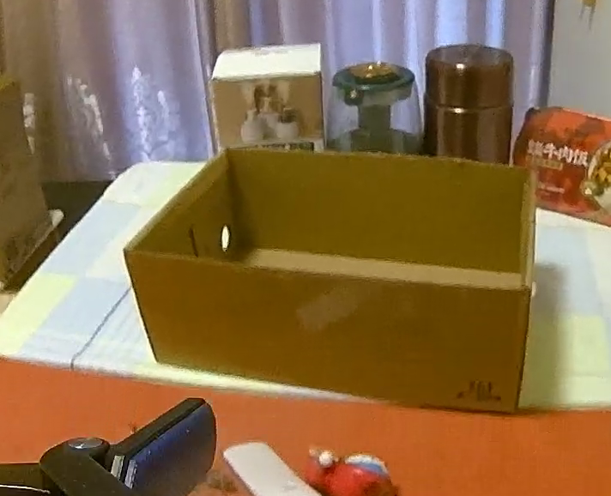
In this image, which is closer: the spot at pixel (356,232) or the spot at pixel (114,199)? The spot at pixel (356,232).
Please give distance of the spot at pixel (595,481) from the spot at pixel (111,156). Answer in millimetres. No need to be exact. 1814 millimetres.
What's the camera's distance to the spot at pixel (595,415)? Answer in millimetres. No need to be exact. 479 millimetres.
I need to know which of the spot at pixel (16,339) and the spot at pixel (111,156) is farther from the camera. The spot at pixel (111,156).
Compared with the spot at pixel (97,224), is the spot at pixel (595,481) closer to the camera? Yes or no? Yes.
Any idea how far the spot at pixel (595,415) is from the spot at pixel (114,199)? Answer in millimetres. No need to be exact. 686 millimetres.
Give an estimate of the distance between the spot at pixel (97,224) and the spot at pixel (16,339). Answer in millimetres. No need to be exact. 231 millimetres.
